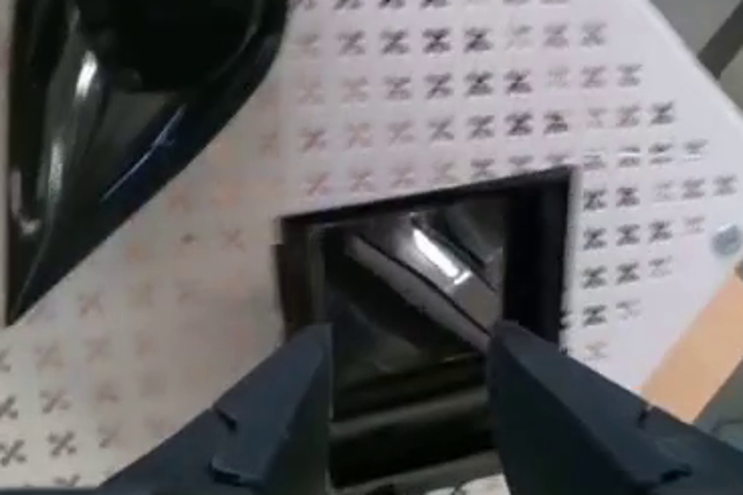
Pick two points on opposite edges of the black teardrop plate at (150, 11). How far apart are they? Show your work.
Real size: about 4.6 cm
Opposite edges: (8, 95), (244, 100)
Apparent size = sqrt((244 - 8)^2 + (100 - 95)^2) = 236 px
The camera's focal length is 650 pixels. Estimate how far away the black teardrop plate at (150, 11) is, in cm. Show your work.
Depth = focal length * real size / apparent size = 650 * 4.6 / 236 = 12.7 cm
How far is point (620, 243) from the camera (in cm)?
19.0
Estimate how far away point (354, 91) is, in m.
0.16
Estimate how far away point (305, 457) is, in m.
0.08
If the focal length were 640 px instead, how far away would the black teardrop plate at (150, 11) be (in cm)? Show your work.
Depth = focal length * real size / apparent size = 640 * 4.6 / 236 = 12.5 cm
